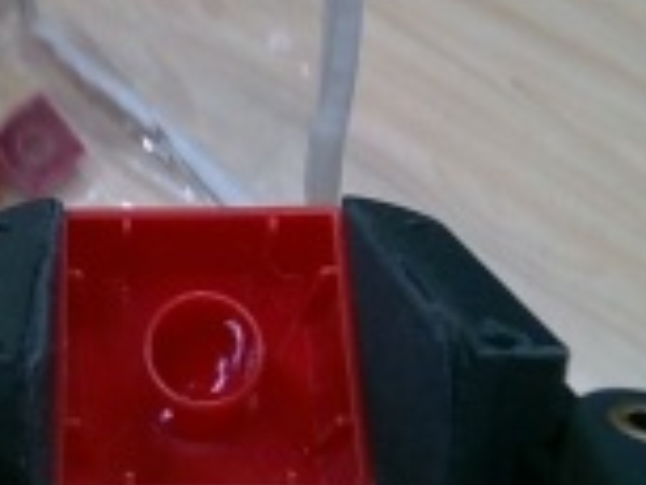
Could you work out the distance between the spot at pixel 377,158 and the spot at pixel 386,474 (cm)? ~31.0cm
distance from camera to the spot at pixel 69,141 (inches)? ~14.4in
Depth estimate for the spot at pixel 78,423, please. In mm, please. ~97mm
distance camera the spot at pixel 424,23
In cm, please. ~44.8cm
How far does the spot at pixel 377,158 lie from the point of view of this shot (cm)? ~39.7cm
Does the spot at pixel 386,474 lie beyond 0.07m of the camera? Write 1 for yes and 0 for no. 1
